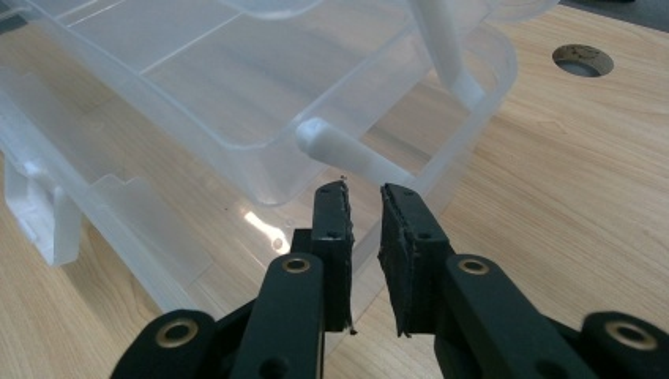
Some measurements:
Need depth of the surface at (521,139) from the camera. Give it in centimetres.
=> Maybe 26 cm.
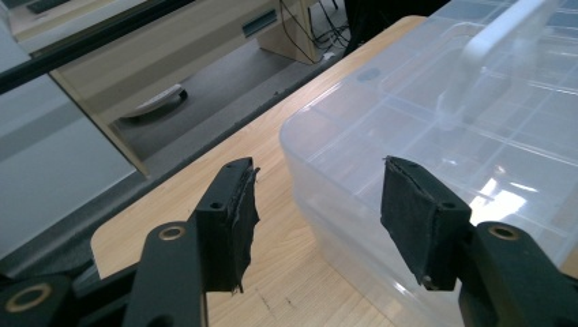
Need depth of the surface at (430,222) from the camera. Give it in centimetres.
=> Maybe 7 cm.
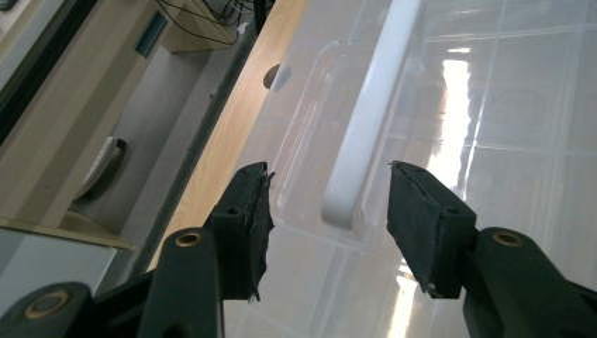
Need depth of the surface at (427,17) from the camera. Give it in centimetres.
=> Maybe 40 cm.
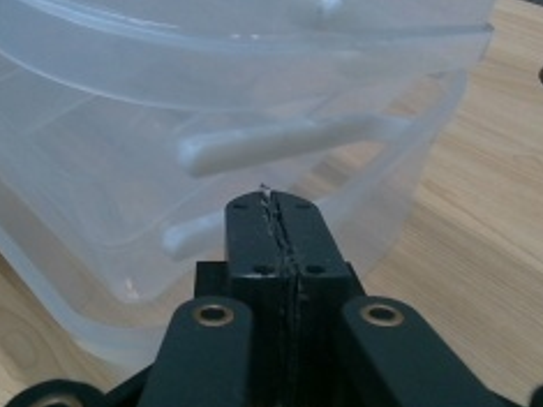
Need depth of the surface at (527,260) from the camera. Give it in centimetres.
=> Maybe 27 cm.
